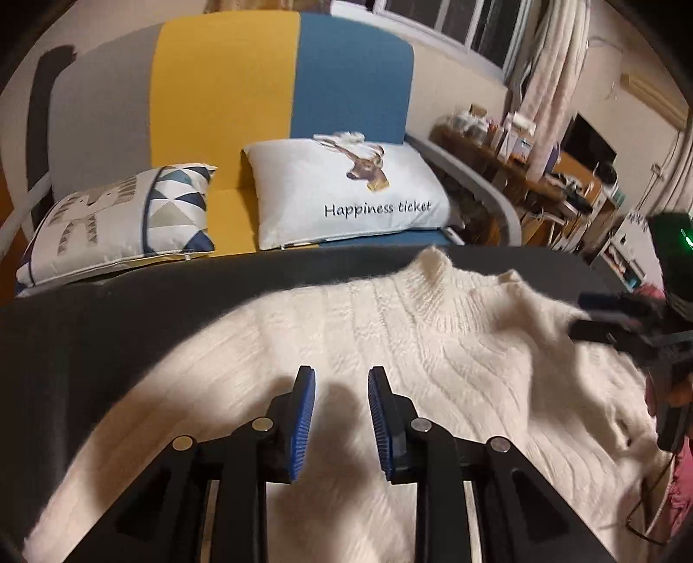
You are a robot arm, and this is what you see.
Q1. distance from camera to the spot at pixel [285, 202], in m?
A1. 0.505

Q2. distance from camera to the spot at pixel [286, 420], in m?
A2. 0.083

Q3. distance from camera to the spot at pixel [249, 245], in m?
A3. 0.506

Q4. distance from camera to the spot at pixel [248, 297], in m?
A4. 0.191

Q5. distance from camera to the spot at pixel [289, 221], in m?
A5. 0.503

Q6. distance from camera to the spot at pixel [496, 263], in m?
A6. 0.308

